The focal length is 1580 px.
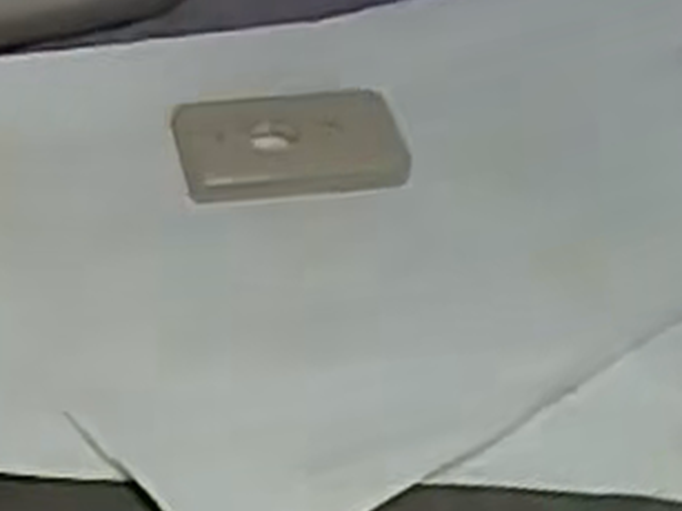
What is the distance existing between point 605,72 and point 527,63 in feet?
0.092

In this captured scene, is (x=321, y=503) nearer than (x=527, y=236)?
Yes

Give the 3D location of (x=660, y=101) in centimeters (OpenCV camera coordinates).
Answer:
(11.1, -5.4, 56.1)

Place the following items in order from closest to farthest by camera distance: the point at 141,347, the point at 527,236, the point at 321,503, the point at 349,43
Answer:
1. the point at 321,503
2. the point at 141,347
3. the point at 527,236
4. the point at 349,43

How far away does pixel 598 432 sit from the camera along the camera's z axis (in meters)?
0.454

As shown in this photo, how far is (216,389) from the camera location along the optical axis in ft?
1.482

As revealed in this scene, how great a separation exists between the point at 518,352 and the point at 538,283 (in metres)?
0.034

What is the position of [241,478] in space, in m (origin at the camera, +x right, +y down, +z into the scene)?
(-0.027, 0.060, 0.426)

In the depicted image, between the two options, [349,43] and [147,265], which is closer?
[147,265]

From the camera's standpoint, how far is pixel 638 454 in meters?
0.450

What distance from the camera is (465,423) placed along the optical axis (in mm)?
450

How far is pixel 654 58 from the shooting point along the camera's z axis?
57.6 cm

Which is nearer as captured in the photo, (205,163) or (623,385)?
(623,385)

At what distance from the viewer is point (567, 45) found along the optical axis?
0.589 metres

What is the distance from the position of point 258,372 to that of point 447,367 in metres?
0.055

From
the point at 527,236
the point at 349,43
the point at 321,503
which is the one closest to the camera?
the point at 321,503

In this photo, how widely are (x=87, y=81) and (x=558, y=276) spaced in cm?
18.9

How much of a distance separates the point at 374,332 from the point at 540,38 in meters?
0.169

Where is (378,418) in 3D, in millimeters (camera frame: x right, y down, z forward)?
(10, 46, 449)

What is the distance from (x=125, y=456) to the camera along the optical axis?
17.11 inches

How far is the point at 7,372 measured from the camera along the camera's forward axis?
1.518 feet

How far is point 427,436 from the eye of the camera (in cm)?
44.6
